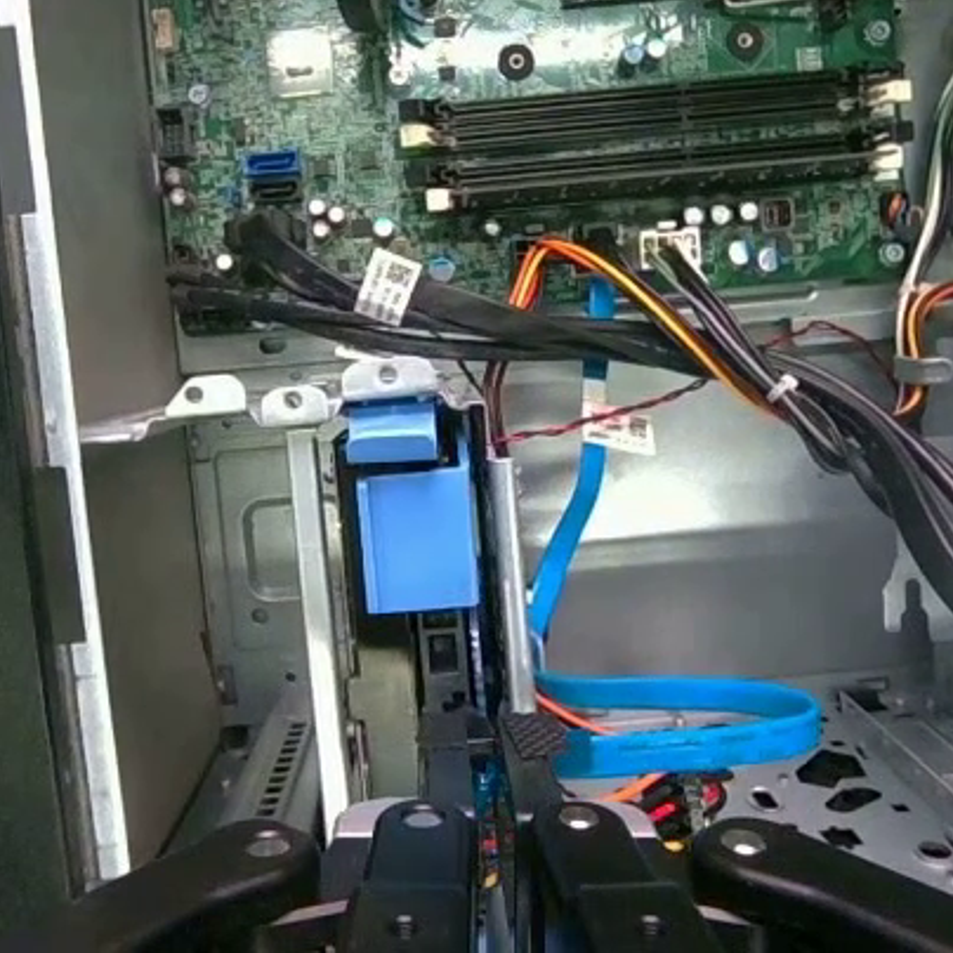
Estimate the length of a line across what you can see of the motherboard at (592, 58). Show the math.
Real span: about 24.4 cm
Edge pixels: (152, 58), (895, 58)
Apparent span = 895 - 152 = 743 px
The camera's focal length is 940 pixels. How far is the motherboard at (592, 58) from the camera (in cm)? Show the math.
Depth = focal length * real span / apparent span = 940 * 24.4 / 743 = 30.9 cm
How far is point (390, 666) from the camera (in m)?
0.18
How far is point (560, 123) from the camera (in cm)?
30.0
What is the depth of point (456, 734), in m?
0.17
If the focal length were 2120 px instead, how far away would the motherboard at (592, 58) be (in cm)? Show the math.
Depth = focal length * real span / apparent span = 2120 * 24.4 / 743 = 69.6 cm
